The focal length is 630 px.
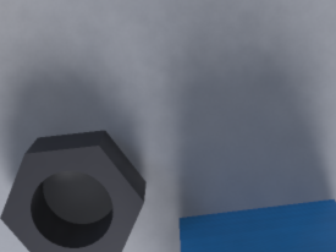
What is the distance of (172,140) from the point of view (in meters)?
0.17

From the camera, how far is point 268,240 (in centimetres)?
15.5

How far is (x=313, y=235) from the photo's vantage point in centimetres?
15.5

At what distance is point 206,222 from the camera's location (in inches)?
6.78

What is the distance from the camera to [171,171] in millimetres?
175

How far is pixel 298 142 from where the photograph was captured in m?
0.17
